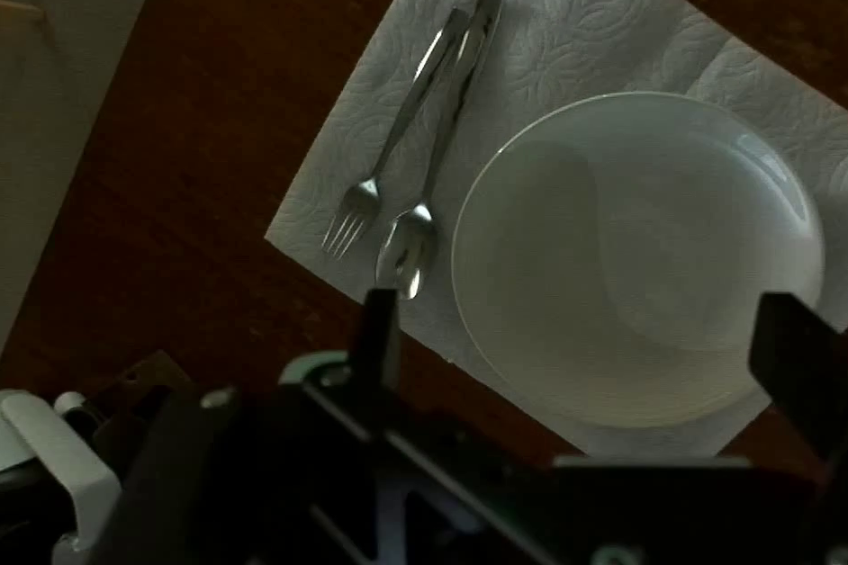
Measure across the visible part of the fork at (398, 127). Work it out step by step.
Actual span ≈ 18.5 cm
Edges: (334, 256), (458, 8)
Span in the image = √((458 − 334)² + (256 − 8)²) = 277 px
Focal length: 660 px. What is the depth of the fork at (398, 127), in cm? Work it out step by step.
Distance from the camera = focal length × actual span ÷ span in the image = 660 × 18.5 ÷ 277 = 44.1 cm
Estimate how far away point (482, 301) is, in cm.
43.8
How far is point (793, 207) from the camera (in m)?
0.40
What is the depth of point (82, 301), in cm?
51.9
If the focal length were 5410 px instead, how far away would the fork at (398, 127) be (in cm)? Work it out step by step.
Distance from the camera = focal length × actual span ÷ span in the image = 5410 × 18.5 ÷ 277 = 361.3 cm
